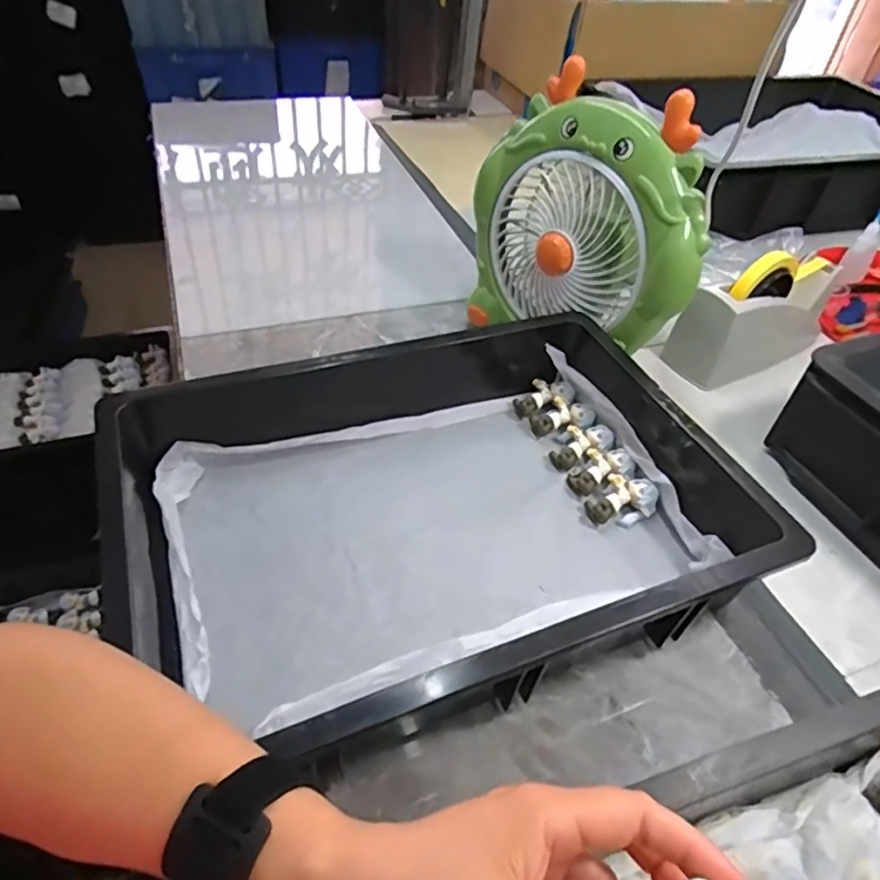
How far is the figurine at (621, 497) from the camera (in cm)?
53.9
